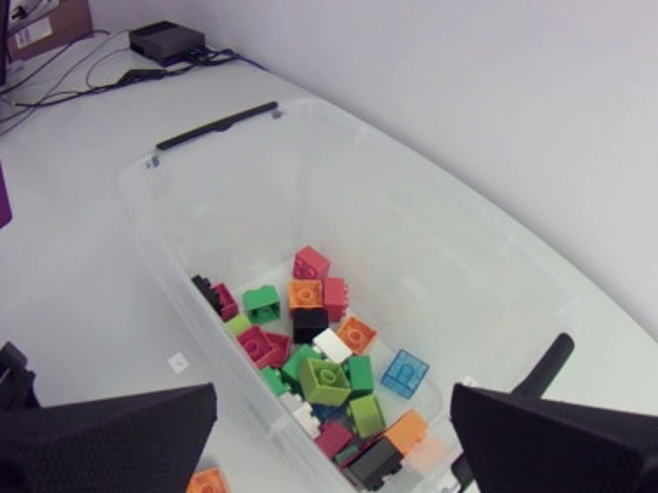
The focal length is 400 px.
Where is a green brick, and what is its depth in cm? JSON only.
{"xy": [325, 384], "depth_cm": 30.7}
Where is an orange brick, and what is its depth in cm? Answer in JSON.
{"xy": [356, 332], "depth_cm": 36.3}
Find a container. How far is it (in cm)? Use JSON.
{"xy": [278, 184], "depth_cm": 35.0}
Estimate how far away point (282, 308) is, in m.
0.39
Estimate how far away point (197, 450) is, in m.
0.10
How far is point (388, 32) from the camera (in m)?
0.50
